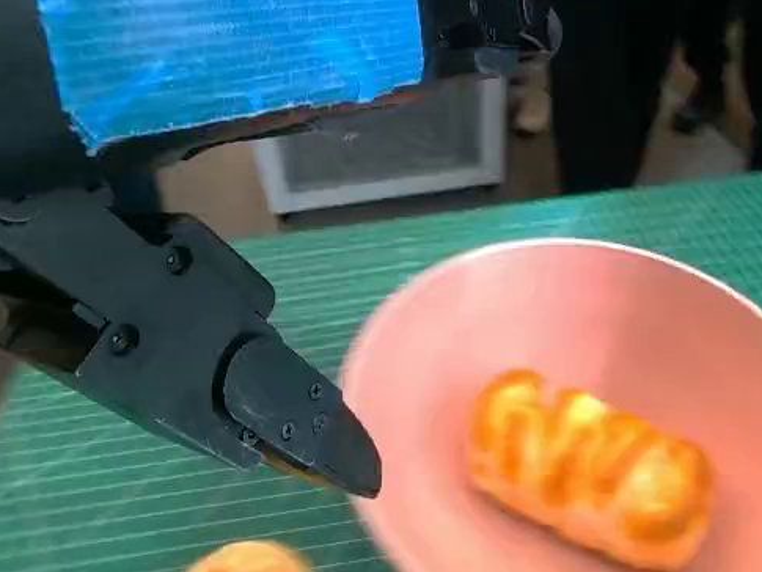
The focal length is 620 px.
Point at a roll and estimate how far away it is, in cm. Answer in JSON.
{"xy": [589, 467], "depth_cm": 26.4}
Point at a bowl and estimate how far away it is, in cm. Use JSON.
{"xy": [706, 324], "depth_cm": 29.7}
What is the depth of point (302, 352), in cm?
40.3
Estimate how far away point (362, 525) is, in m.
0.308
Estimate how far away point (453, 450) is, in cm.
30.2
